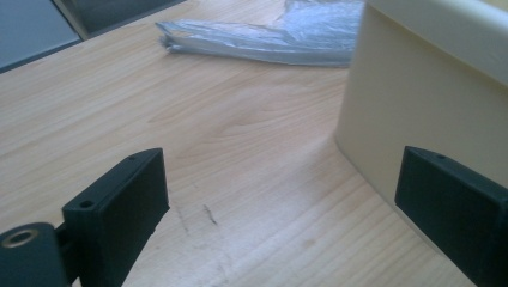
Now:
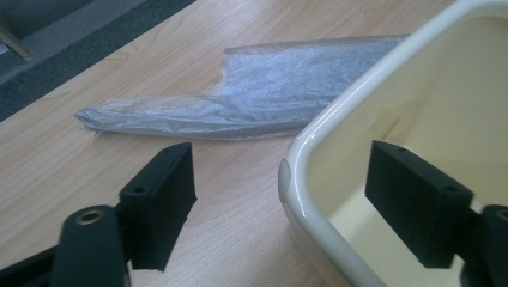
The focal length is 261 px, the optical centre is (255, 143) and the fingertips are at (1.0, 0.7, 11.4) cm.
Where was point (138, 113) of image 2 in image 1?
[209, 29]
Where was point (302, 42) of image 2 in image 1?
out of view
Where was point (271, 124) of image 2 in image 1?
[324, 52]
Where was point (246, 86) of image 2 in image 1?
[304, 25]
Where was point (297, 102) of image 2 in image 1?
[350, 39]
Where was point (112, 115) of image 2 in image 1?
[186, 28]
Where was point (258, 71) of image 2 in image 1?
[316, 14]
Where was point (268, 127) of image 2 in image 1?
[322, 54]
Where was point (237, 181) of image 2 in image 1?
[288, 96]
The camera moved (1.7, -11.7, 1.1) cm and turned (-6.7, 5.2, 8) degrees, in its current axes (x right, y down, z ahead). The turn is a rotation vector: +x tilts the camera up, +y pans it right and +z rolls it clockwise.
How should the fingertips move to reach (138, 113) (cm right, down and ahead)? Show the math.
Match in image 1: (209, 29)
Lens distortion: small
Without the rotation = (209, 29) rotated by (6.7, -5.2, -8) degrees = (161, -3)
Parallax in y = -3 - 113 = -116 px
Pixels from centre = -3 - 143 = -146 px
Depth = (focal length * move down - pixels from centre * move ahead) / parallax = (261 * (-11.7) - (-146) * 1.1) / (-116) = (-3053.7 - (-160.6)) / (-116) = -2893.1 / (-116) = 24.9 cm
Right of the camera = (x - centre x) * depth / focal length = (138 - 255) * 24.9 / 261 = -11.2 cm
Down from the camera = (y - centre y) * depth / focal length = (113 - 143) * 24.9 / 261 = -2.9 cm
From the fingertips = (right, down, depth) - fingertips = (-11.2, -2.9, 24.9) - (1.0, 0.7, 11.4) = (-12.2, -3.6, 13.5) cm
Between the fingers? no
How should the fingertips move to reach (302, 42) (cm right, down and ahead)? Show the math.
Match in image 1: out of view, so can't triangulate
Estimated depth: about 29.6 cm
Right of the camera = (x - centre x) * depth / focal length = (302 - 255) * 29.6 / 261 = 5.3 cm
Down from the camera = (y - centre y) * depth / focal length = (42 - 143) * 29.6 / 261 = -11.5 cm
From the fingertips = (right, down, depth) - fingertips = (5.3, -11.5, 29.6) - (1.0, 0.7, 11.4) = (4.3, -12.2, 18.2) cm
Between the fingers? no
